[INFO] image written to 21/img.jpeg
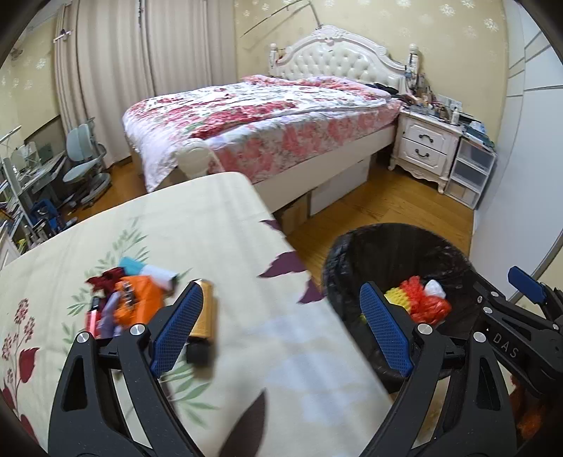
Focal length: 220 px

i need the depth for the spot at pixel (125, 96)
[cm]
170.2 centimeters
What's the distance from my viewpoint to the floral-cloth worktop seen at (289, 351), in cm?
14.4 centimeters
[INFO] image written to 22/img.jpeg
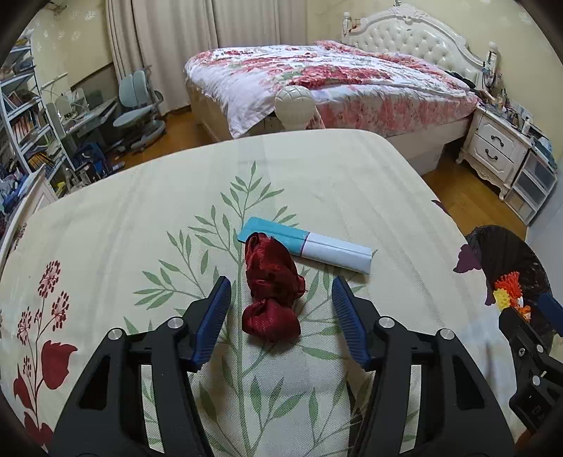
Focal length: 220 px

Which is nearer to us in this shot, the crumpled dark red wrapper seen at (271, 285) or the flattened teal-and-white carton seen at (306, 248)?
the crumpled dark red wrapper
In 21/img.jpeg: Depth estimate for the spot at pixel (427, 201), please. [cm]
134.9 centimeters
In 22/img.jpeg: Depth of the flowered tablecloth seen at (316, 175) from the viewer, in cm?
20.2 centimeters
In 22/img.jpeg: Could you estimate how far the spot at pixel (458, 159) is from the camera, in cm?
128.0 centimeters
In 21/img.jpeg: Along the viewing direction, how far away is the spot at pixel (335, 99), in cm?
98.7 centimeters
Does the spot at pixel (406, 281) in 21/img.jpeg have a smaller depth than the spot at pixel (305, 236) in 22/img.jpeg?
nope
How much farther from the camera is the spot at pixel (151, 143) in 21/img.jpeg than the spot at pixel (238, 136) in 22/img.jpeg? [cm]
12.8 centimeters
